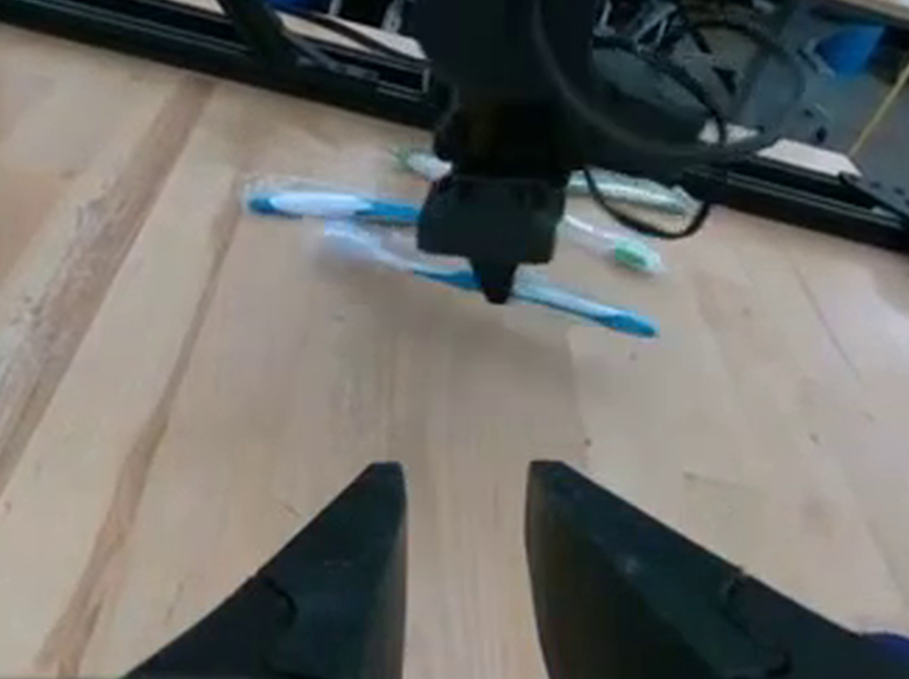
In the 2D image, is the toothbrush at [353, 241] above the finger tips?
Yes.

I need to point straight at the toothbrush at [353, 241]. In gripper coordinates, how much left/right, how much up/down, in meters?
0.022 meters to the left and 0.071 meters down.

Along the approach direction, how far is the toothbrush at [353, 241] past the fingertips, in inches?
Approx. 15.9 inches.

